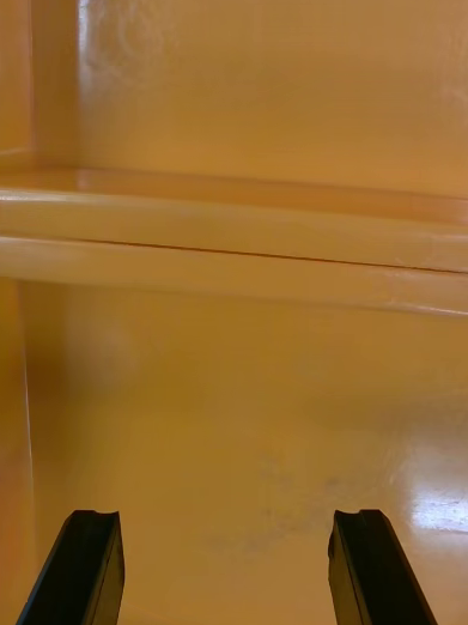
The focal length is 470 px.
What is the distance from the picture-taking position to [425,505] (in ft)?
0.84

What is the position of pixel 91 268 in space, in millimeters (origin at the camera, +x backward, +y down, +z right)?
(-157, -15, -48)

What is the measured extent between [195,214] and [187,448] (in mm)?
145

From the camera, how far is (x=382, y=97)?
7.62 inches

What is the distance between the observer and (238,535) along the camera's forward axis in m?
0.27

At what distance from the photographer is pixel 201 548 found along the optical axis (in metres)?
0.27

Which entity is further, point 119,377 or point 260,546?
point 260,546

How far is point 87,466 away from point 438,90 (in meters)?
0.25

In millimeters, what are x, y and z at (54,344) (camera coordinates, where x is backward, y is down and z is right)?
(-237, 16, -90)

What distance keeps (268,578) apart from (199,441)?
9.8 cm

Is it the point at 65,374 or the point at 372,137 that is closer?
the point at 372,137

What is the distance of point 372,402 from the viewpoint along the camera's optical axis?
0.24 metres

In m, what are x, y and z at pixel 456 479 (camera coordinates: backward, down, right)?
(-0.251, 0.088, 0.117)

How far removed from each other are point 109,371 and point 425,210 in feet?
0.54

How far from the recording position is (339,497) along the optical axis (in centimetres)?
25.7

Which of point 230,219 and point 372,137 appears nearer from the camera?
point 230,219

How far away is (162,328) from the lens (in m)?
0.23

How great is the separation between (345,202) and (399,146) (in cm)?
5.1

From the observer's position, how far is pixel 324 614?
0.28m

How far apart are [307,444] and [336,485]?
3.0 centimetres

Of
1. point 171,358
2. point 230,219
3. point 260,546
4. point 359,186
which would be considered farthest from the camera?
point 260,546

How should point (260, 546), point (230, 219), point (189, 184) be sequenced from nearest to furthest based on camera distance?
point (230, 219) < point (189, 184) < point (260, 546)

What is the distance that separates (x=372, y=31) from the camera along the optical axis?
0.610 feet
